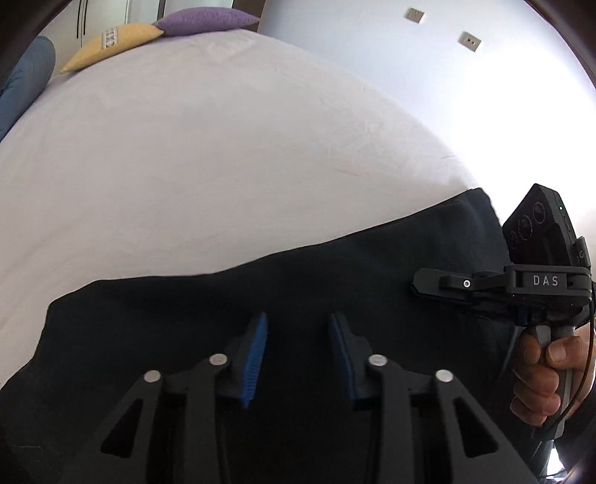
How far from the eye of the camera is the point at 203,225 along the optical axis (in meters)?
0.167

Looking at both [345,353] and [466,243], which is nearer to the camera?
[345,353]

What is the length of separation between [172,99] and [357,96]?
1.022 ft

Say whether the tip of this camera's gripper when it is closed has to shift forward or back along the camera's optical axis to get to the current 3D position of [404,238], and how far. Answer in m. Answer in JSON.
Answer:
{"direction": "forward", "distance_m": 0.039}

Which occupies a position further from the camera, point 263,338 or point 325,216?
point 325,216

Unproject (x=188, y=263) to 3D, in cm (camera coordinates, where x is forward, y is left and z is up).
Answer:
(15.2, 7.6, -0.8)

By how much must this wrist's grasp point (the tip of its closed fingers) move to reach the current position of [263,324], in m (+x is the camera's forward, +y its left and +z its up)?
(-0.022, 0.015, 0.000)

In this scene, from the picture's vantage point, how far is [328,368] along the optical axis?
4.52 inches

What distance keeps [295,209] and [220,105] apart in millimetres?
182

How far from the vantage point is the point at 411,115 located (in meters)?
0.371

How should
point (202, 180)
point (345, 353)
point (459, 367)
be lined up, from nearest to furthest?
1. point (345, 353)
2. point (459, 367)
3. point (202, 180)

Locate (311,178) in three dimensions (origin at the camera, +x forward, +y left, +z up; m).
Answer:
(0.213, -0.016, 0.072)

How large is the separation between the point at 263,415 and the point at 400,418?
0.261 ft

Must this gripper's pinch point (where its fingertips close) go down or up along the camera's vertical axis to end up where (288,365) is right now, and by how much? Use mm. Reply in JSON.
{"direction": "down", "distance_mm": 25}

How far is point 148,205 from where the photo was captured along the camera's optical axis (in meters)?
0.159

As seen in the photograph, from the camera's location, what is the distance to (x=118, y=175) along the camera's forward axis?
16.0cm

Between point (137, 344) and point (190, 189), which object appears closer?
point (137, 344)

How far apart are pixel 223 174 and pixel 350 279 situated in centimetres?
13.8

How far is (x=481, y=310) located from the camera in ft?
0.354

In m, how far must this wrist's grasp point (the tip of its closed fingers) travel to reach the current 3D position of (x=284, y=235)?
0.069

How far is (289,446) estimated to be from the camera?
0.295ft

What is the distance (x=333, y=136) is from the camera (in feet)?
0.836

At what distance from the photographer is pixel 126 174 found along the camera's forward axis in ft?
0.536

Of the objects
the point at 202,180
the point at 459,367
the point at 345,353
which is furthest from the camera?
the point at 202,180

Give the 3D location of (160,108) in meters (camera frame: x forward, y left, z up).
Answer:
(0.216, 0.175, 0.189)

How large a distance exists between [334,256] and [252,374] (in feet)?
0.324
